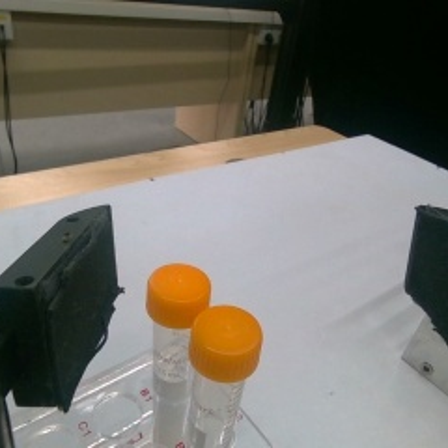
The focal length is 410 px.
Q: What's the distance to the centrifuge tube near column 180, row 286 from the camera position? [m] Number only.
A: 0.128
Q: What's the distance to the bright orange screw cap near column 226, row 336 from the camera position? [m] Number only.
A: 0.113
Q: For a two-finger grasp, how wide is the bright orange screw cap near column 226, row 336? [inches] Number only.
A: 0.8
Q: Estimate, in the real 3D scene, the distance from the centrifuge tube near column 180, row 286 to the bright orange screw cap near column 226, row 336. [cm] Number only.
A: 2.4
